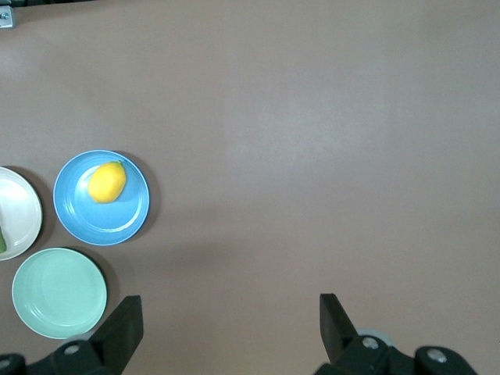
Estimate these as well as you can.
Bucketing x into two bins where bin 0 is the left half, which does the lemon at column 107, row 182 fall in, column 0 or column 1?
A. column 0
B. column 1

A

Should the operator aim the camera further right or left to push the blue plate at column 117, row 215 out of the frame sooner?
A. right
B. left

A

